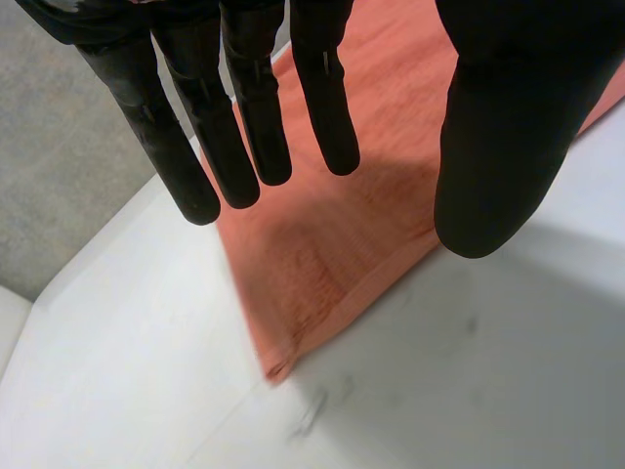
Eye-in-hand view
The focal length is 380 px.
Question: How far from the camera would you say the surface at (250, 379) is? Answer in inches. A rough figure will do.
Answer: 6 in, roughly.

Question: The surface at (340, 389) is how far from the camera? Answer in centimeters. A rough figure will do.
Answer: Depth: 12 cm.

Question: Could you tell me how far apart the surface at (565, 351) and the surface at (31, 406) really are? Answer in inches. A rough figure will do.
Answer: 14 in or so.

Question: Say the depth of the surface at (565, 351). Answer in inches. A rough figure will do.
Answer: Approximately 3 in.

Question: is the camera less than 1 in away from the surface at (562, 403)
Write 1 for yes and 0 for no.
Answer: 0

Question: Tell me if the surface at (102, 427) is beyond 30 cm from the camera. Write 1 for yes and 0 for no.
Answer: 0

